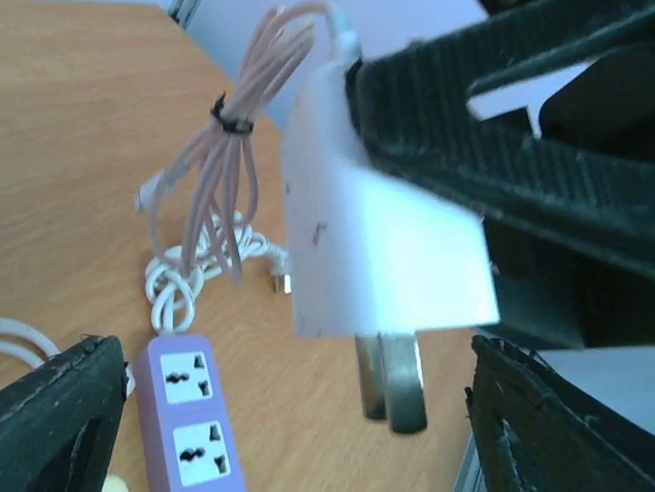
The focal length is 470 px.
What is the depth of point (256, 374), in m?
0.39
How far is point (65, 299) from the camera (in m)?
0.35
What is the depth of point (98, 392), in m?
0.08
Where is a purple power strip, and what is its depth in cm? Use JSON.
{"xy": [190, 449], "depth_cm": 29.5}
